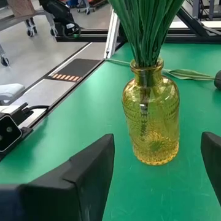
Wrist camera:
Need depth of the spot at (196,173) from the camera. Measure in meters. 0.228m.
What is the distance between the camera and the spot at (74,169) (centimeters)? 6.8cm.
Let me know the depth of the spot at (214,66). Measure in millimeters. 389mm.
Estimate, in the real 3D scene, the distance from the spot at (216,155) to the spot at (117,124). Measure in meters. 0.251m.
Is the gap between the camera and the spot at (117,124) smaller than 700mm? Yes.
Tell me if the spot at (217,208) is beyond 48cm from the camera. No.
